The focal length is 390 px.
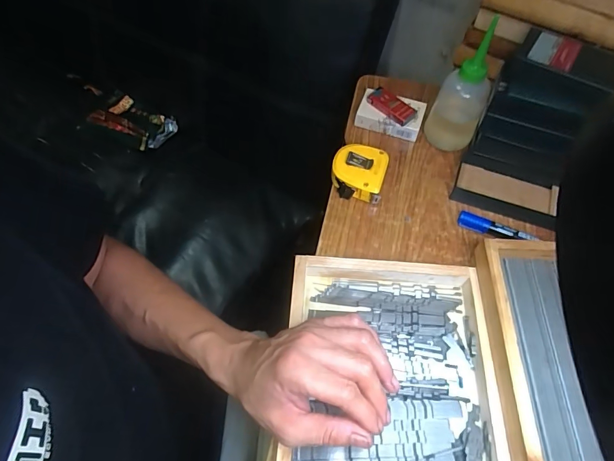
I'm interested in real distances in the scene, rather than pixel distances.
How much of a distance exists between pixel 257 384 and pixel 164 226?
0.67 metres

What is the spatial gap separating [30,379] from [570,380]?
1.376 ft

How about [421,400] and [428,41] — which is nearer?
[421,400]

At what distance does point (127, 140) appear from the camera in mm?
1000

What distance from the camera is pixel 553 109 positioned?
1.367 feet

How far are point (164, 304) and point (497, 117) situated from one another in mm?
423

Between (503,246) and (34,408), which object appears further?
(503,246)

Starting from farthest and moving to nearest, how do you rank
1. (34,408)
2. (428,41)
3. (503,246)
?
1. (428,41)
2. (503,246)
3. (34,408)

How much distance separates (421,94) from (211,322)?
1.429 ft

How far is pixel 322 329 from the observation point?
1.072 ft

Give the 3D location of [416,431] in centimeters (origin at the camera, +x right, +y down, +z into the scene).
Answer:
(9.8, 18.0, 34.8)

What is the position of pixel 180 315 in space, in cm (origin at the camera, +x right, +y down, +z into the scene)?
(-12.6, 8.5, 38.8)

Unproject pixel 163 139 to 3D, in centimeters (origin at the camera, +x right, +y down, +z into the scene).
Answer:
(-38.5, -24.4, 104.4)

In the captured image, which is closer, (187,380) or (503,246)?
(503,246)

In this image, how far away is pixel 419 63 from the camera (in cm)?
79.9

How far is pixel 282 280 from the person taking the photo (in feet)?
2.81

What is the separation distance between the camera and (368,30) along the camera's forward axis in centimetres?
71.4

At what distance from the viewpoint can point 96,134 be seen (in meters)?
1.02

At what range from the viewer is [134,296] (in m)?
0.40

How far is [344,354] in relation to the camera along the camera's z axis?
11.96 inches

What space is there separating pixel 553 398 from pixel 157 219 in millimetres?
816

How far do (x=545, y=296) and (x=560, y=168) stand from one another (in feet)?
0.60

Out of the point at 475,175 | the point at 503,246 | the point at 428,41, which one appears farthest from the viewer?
the point at 428,41
